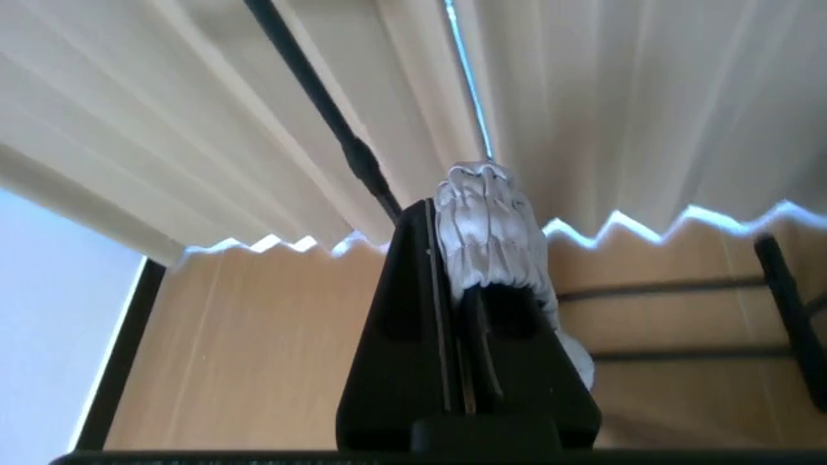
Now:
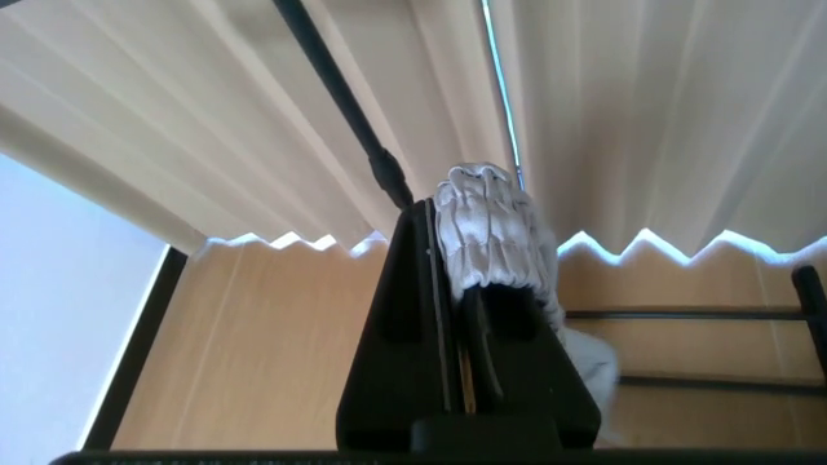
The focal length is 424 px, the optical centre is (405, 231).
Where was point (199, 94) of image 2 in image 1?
[168, 101]
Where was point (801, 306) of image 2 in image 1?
[764, 274]
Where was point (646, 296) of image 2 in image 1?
[621, 275]
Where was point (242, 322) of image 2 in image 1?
[226, 329]
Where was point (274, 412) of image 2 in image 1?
[265, 417]
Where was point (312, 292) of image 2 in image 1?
[295, 295]
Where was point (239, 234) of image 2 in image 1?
[218, 240]
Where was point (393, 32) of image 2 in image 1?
[360, 30]
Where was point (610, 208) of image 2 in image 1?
[581, 192]
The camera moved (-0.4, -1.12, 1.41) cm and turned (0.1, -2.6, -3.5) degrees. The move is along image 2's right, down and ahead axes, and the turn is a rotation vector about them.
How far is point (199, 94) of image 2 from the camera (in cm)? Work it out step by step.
Match in image 1: (168, 101)
Lens distortion: small
With the camera's turn undone = (168, 101) rotated by (-0.1, 2.6, 3.5) degrees = (201, 92)
Disparity in x = 201 - 199 = 2 px, too small to triangulate
Estimated depth ≈ 86.3 cm
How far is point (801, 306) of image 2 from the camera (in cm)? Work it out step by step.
Match in image 1: (764, 274)
Lens distortion: too large to triangulate
Estimated depth ≈ 94.3 cm
